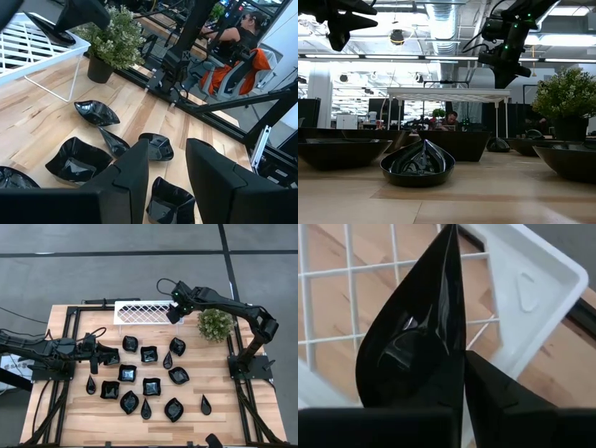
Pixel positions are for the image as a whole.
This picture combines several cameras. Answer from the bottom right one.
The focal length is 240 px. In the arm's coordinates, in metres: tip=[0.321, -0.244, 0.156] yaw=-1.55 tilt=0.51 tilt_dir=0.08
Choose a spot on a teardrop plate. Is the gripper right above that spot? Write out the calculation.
Teardrop plate: pixel (420, 339)
Going straight down, the gripper lands at: (455, 356)
Error right in the image ~ -0.020 m
Error up in the image ~ 0.009 m
Image right, in the arm's axes = (cos(yaw), sin(yaw)) = (cos(-1.55), sin(-1.55)) = (0.021, -1.000)
Image up, in the arm's axes = (-sin(yaw), cos(yaw)) = (1.000, 0.021)
Move = error right * image right + error up * image up = -0.020 * (0.021, -1.000) + 0.009 * (1.000, 0.021) = (0.009, 0.020) m
Target = tip + move = (0.321, -0.244) + (0.009, 0.020) = (0.330, -0.224) m
Distance to move = sqrt(0.009**2 + 0.020**2) = 0.022 m
Lined up (within 0.02 m)? 0.022 >= 0.02, so no
